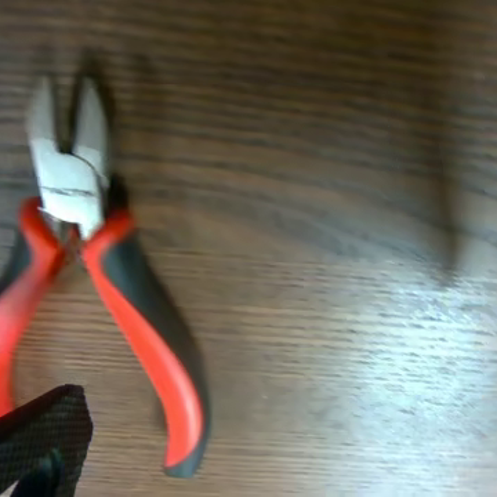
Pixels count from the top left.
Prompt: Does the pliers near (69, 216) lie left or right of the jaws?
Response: Left

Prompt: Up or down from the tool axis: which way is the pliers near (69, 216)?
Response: Up

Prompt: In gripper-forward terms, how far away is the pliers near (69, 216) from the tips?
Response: 1.8 cm

